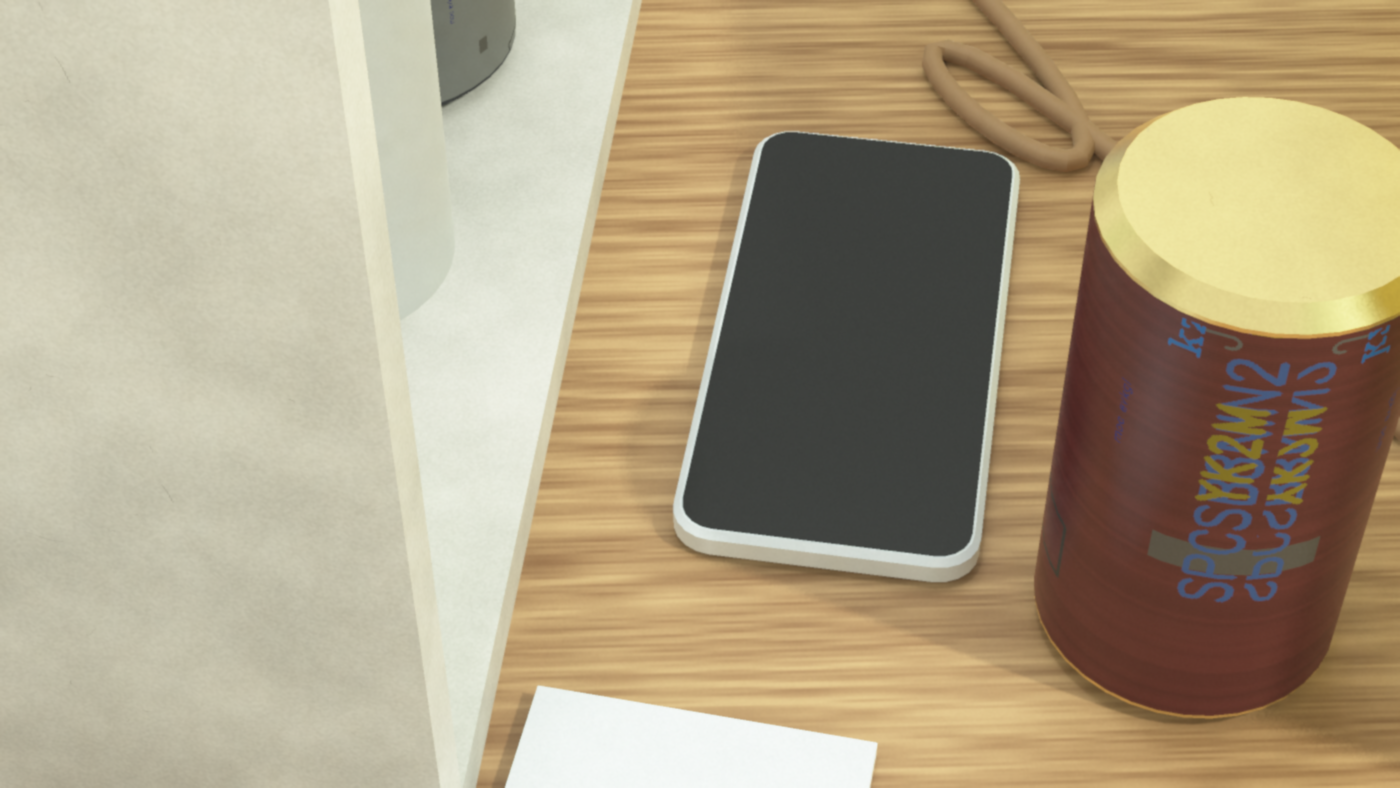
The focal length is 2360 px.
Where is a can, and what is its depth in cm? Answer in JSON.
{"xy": [1223, 404], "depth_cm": 43.4}
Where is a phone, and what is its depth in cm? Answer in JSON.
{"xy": [854, 360], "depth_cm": 57.0}
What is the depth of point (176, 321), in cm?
36.5
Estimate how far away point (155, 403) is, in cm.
37.9
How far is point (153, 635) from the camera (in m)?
0.424
